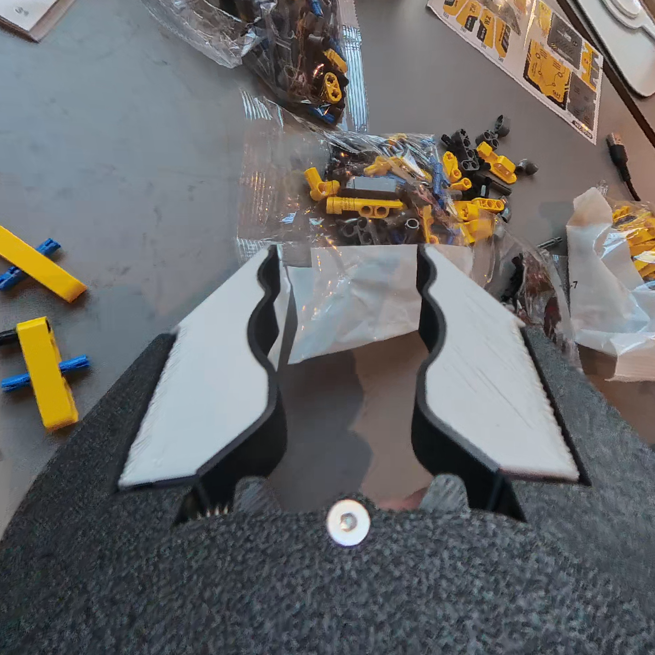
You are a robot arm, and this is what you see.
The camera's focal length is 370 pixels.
the surface at (590, 206) or the surface at (508, 75) farther away: surface at (508, 75)
camera range to the surface at (652, 395) (centimeters): 26.8
the surface at (575, 69) observed depth (centimeters): 30.6
nearer to lens (the surface at (622, 1) / the surface at (28, 374)): surface at (28, 374)
